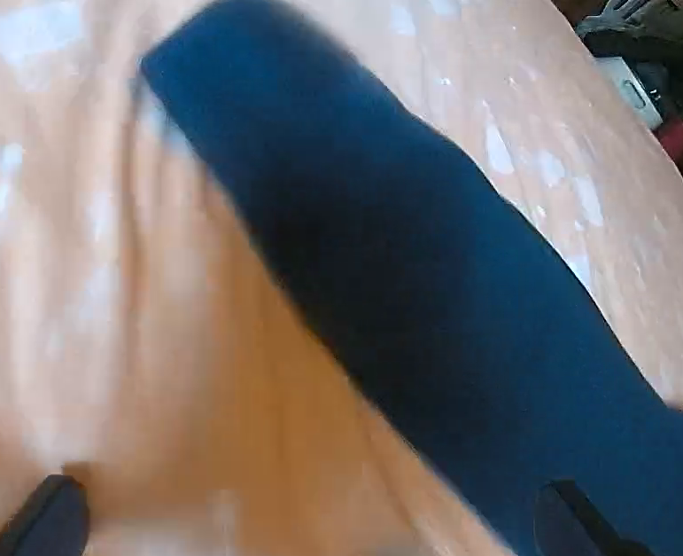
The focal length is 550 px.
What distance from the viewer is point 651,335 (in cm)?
41.4

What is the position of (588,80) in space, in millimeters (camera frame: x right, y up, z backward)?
(403, 328, -784)

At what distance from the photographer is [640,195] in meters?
0.62

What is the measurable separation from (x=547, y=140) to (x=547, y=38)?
0.39m

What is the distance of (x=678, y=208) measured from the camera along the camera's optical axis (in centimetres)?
80.8

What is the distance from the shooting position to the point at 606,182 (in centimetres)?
52.6

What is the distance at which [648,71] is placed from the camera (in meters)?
1.35

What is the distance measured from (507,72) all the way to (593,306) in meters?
0.24

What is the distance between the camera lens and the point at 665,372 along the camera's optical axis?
0.41 m

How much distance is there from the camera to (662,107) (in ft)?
4.53

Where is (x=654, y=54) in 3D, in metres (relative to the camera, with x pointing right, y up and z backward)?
(0.927, 0.681, -1.329)

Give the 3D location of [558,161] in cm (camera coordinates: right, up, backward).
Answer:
(18.2, 10.0, -42.5)

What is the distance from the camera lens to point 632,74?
1342mm

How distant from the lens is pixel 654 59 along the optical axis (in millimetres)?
1332
